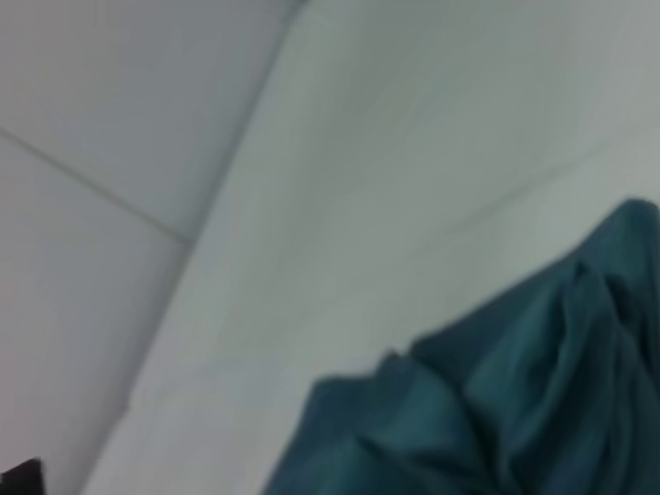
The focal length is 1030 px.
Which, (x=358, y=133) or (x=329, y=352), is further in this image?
(x=358, y=133)

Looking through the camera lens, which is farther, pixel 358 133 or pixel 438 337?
pixel 358 133

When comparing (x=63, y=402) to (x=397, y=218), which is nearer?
(x=397, y=218)

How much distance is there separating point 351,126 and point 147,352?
34.9 cm

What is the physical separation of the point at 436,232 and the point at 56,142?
58.6 centimetres

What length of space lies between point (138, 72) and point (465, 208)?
2.127ft

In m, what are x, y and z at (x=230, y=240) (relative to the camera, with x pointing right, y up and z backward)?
(-0.097, 0.007, -1.003)

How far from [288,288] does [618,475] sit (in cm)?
46.9

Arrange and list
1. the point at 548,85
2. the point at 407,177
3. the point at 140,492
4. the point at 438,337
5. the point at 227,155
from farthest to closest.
the point at 227,155 > the point at 140,492 > the point at 407,177 > the point at 548,85 > the point at 438,337

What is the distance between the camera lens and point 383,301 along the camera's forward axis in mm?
627

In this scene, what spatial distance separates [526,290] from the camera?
48.2 centimetres

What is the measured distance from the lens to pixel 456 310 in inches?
21.42

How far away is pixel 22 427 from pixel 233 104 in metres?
0.450

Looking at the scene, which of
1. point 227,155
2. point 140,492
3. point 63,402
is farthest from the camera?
point 227,155

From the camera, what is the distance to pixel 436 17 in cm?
84.9

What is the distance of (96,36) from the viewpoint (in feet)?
3.731

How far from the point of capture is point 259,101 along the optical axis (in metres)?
1.241

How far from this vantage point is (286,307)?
2.519 ft

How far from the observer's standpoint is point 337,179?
2.736 ft

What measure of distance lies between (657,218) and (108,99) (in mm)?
801

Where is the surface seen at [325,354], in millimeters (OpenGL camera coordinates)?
(-3, -69, -658)

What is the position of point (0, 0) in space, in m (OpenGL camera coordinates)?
(-0.343, 0.257, -1.085)

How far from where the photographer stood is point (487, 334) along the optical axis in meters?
0.486
